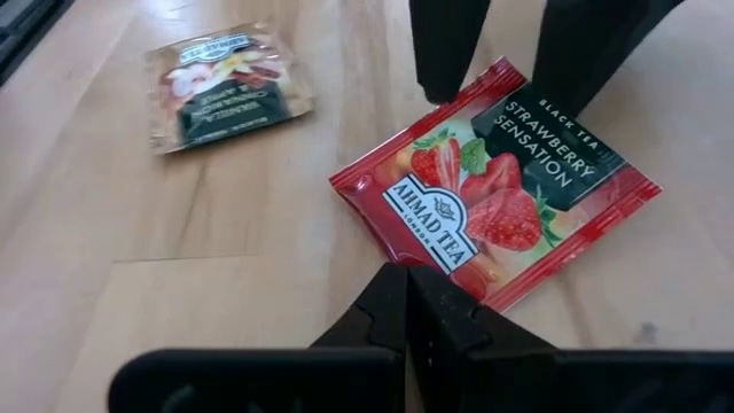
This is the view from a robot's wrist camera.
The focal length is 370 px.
Seen from the camera, of the spot at x=157, y=380 and the spot at x=351, y=318 the further one is the spot at x=351, y=318.
The distance between the lens and the spot at x=460, y=357 is 6.2 centimetres.
Along the camera's viewing axis, the spot at x=451, y=363 is 6.7 centimetres out.
